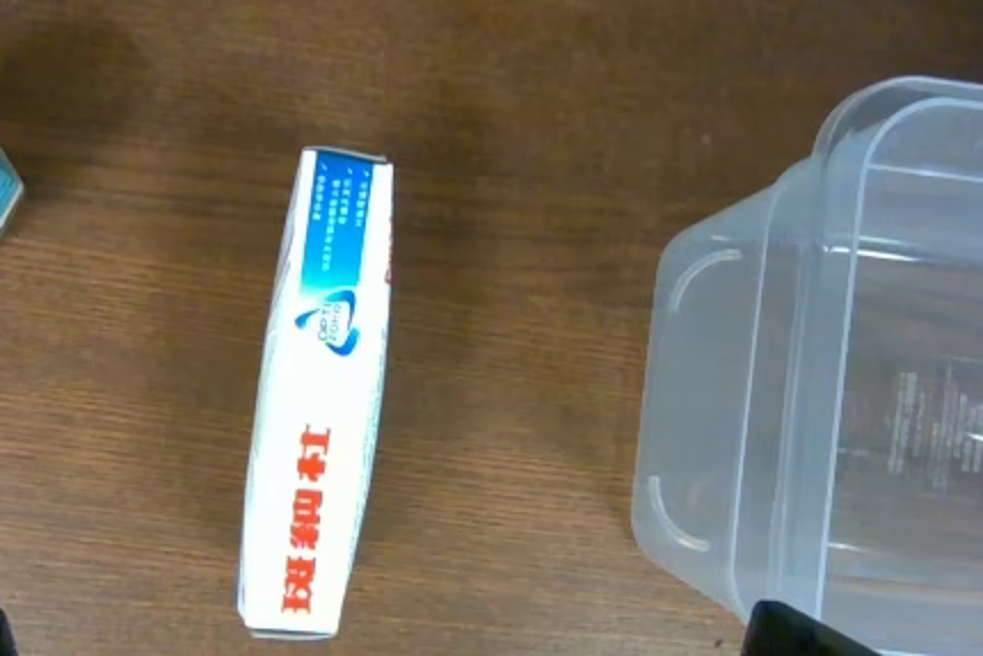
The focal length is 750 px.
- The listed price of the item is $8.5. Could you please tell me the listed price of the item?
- It is $8.5.
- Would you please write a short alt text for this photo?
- A slim white and blue box with red lettering lies on a brown wood-grain surface beside a translucent plastic container.
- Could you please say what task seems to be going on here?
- It looks as though a gripper may be about to pick up an item and place it in the container, though no grasp is shown yet.
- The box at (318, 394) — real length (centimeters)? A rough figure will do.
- 12 cm
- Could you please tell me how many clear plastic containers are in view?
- There is one clear plastic container in view.
